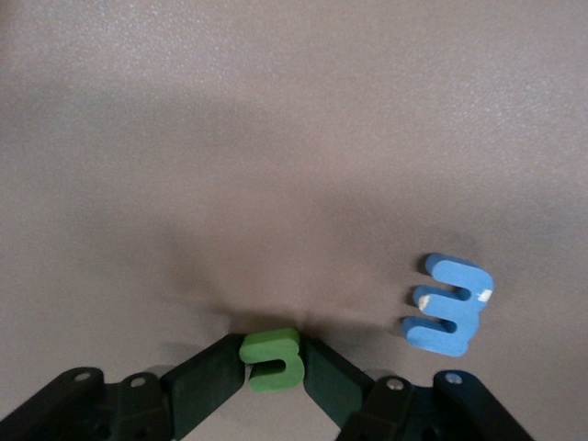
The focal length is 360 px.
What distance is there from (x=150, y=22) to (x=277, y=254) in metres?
0.089

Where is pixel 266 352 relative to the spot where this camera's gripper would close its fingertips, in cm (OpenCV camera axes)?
(-0.1, -1.4, -3.0)

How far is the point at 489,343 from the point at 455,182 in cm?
6.7

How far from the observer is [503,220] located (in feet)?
0.416

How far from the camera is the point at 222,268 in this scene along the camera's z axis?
13.6 centimetres

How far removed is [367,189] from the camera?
12.6 cm

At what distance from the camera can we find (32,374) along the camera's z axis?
0.502ft

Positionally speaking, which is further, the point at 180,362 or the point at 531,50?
the point at 180,362

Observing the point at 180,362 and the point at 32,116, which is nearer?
the point at 32,116

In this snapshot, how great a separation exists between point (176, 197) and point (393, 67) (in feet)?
0.284

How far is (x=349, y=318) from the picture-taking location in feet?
0.458

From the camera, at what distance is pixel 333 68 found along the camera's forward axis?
0.116 meters

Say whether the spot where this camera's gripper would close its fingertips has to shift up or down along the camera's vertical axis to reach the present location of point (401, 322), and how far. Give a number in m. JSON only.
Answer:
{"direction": "up", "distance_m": 0.024}

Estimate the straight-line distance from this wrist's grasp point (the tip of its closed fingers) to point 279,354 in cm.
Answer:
3.2

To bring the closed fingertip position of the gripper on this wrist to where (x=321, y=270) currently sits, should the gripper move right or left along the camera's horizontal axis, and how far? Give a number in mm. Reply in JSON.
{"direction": "right", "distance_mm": 19}

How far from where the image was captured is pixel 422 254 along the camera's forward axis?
0.431 feet

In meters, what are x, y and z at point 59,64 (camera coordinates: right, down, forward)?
(-0.080, -0.054, 0.119)

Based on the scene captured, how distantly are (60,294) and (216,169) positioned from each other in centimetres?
8.4

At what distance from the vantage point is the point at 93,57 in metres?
0.118

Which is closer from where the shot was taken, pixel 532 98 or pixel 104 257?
pixel 532 98

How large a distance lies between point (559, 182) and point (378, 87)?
7.2cm

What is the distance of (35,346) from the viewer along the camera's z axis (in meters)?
0.149

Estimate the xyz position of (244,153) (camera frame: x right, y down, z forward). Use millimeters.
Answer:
(-18, -25, 124)

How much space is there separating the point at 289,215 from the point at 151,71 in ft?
0.221

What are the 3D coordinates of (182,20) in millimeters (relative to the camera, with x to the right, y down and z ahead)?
(-37, -66, 114)
